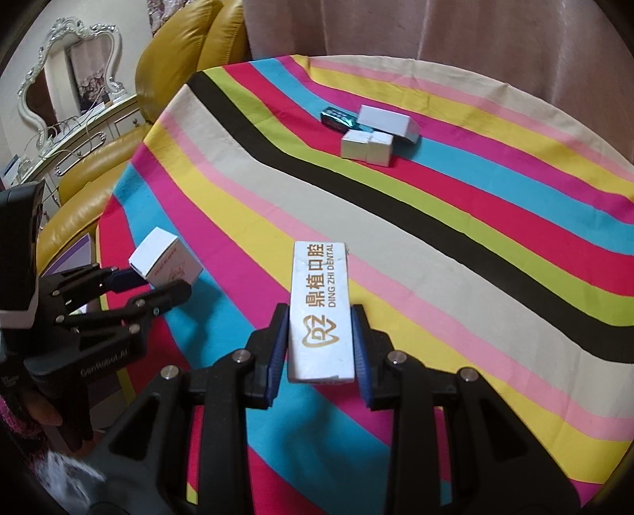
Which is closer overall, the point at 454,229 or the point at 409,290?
the point at 409,290

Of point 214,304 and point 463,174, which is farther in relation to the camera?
point 463,174

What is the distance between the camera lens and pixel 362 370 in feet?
0.267

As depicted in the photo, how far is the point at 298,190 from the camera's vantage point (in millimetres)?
303

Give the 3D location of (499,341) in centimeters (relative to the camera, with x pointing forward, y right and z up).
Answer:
(15.2, 14.9, -7.4)

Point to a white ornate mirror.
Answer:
[67,67]

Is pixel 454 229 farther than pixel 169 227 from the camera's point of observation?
No

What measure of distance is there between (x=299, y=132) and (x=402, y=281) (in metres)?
0.334

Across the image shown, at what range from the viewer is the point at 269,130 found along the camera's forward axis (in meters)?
0.394

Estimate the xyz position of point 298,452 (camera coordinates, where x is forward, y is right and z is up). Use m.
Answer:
(0.116, -0.014, -0.128)

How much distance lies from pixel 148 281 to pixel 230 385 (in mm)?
124

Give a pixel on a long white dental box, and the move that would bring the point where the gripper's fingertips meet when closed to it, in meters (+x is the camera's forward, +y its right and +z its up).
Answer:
(320, 309), offset (-0.012, -0.001, 0.008)

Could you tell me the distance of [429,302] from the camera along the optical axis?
0.610 ft

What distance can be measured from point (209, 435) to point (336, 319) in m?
0.079

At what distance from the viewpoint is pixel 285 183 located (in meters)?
0.316

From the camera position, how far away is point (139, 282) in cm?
16.4

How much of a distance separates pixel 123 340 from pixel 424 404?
0.138 meters

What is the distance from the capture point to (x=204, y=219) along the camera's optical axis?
11.01 inches

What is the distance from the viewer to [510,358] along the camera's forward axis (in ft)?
0.459
